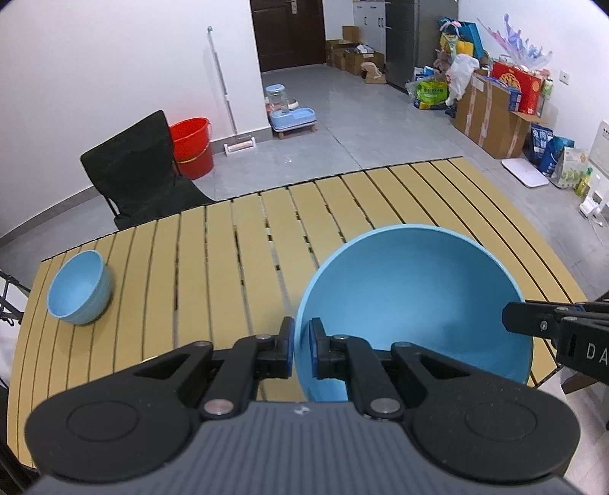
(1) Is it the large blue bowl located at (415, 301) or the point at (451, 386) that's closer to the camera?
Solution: the point at (451, 386)
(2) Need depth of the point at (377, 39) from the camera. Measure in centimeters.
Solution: 265.7 centimeters
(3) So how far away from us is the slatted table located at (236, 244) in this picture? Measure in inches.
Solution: 19.5 inches
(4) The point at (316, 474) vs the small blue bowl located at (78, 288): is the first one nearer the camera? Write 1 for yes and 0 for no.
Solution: 1
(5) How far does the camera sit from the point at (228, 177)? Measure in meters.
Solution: 1.543 meters
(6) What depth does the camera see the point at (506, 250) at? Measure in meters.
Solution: 0.428 meters
